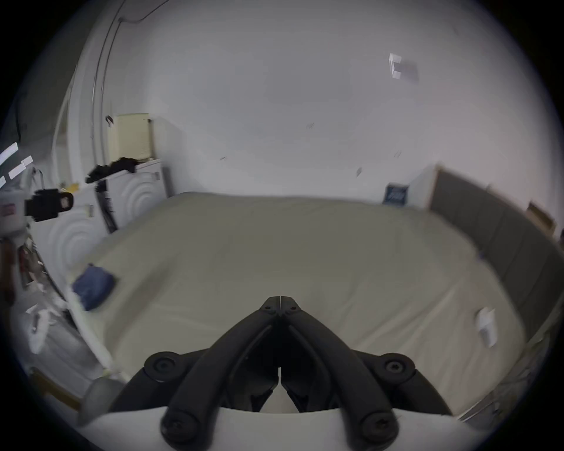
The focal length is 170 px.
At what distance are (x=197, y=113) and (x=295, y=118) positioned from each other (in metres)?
0.796

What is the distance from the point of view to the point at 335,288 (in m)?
0.422

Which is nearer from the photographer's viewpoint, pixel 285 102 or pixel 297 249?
pixel 297 249

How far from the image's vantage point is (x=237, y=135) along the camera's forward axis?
106.8cm

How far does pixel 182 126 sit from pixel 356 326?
168.4 centimetres

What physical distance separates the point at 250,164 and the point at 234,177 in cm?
17.3

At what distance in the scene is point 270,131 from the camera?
101.4 cm

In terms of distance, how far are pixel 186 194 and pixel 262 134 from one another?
79.1 cm

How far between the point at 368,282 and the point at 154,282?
2.167 feet

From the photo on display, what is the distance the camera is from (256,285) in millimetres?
439

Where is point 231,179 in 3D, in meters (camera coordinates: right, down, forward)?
(-0.394, -0.360, 1.234)

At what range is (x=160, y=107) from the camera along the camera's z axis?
40.48 inches

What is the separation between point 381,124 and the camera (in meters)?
0.829

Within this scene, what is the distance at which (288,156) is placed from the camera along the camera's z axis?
3.497ft

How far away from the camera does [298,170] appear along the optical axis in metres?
1.097

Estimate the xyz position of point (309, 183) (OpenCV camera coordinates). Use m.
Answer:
(0.189, -0.295, 1.122)

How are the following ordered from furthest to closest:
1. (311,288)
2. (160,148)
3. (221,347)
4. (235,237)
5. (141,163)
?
(160,148)
(141,163)
(235,237)
(311,288)
(221,347)

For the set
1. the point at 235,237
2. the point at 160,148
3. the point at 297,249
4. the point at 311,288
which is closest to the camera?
the point at 311,288

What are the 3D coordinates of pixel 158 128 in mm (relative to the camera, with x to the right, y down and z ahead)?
(-1188, -939, 1136)

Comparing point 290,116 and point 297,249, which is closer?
point 297,249

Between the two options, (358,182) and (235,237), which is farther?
(358,182)

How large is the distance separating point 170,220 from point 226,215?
33.9cm

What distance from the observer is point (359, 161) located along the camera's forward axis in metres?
0.980
